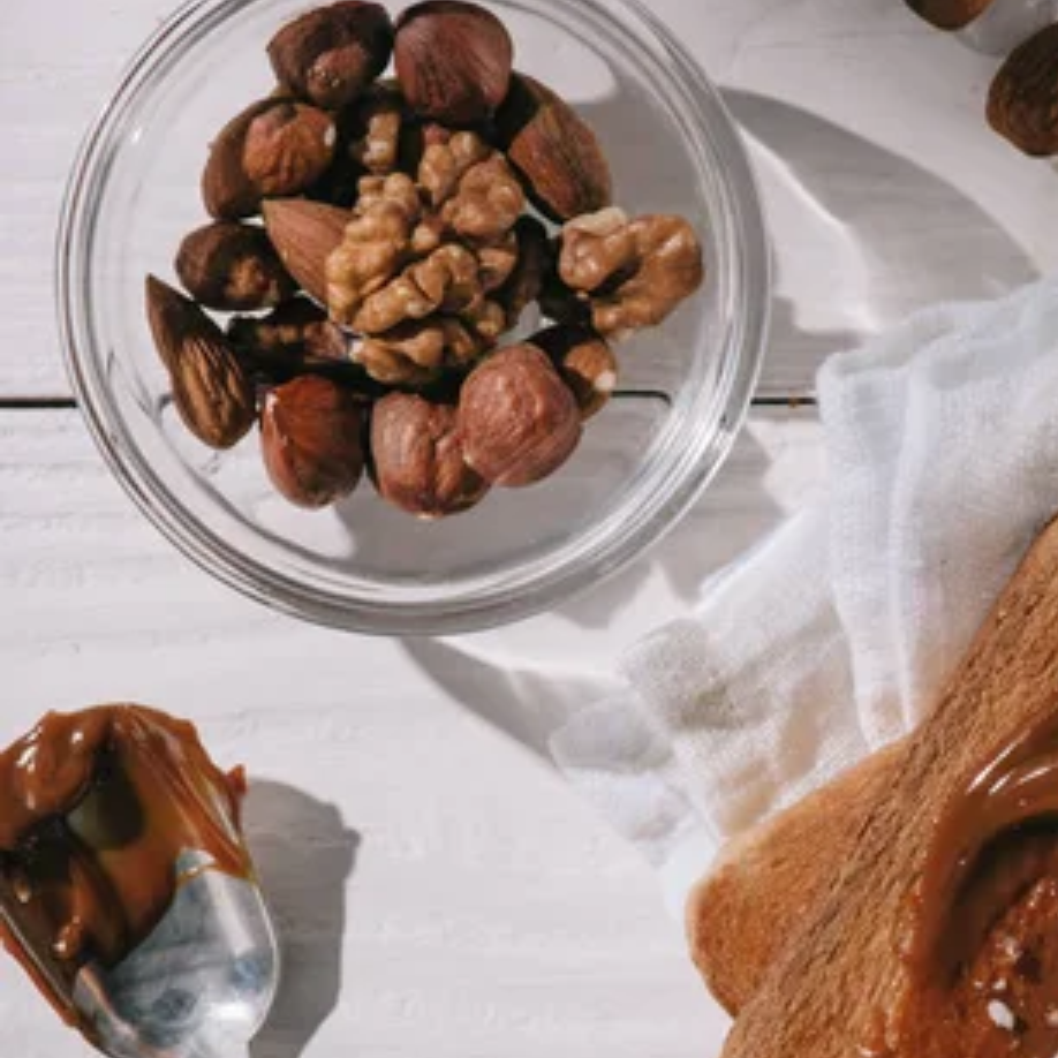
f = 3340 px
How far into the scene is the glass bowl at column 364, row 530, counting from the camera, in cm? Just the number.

44.5

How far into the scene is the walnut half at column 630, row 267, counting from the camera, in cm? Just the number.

42.0

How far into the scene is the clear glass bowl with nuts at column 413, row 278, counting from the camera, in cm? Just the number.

40.8

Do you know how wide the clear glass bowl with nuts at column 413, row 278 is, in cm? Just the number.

9.0

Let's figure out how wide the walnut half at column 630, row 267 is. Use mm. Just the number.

18

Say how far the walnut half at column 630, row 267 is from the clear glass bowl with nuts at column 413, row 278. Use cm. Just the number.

2.9

